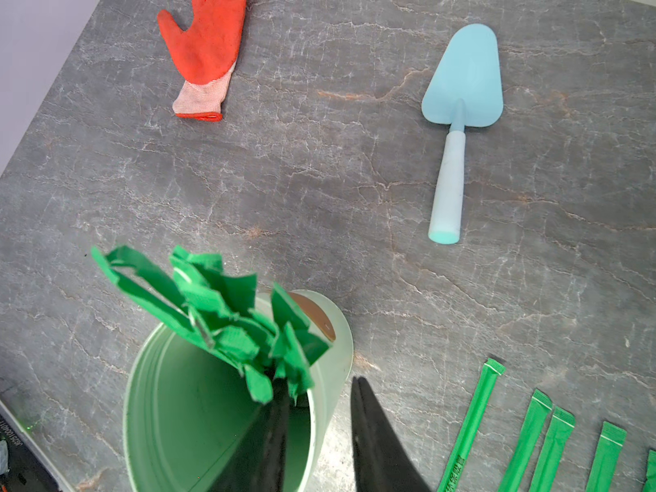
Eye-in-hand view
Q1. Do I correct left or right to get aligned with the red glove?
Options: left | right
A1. left

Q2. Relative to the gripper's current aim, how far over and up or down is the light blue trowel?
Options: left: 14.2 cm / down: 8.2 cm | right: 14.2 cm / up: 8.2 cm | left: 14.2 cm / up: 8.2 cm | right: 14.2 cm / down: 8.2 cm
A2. right: 14.2 cm / up: 8.2 cm

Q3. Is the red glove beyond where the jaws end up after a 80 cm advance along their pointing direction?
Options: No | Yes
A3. No

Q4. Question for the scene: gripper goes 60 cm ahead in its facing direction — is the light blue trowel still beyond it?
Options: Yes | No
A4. No

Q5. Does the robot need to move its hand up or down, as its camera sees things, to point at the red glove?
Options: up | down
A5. up

